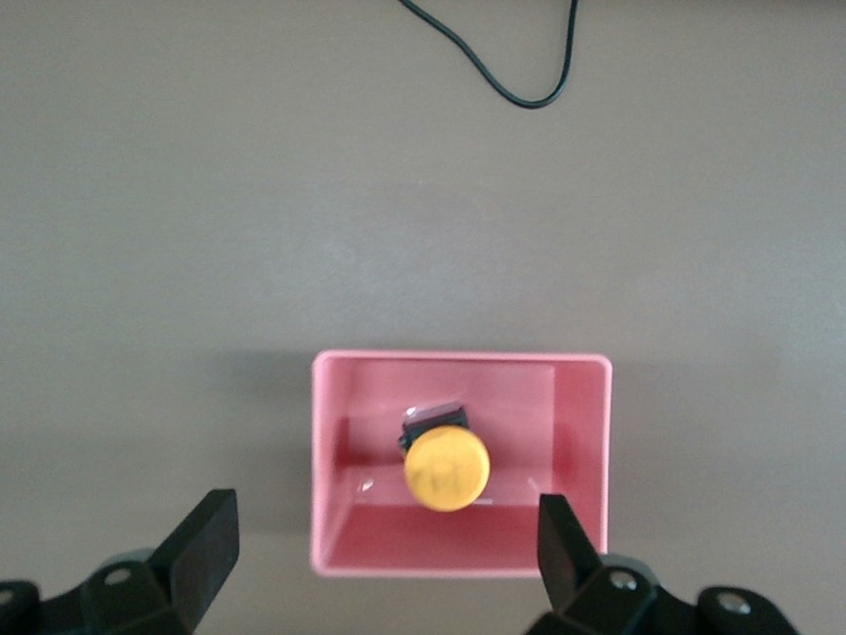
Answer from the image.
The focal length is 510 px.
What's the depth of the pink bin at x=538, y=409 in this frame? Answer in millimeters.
317 millimeters
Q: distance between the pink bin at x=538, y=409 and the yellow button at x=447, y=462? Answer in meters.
0.102 meters
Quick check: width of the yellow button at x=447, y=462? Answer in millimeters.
39 millimeters
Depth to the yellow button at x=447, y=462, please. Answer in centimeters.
23.5 centimeters
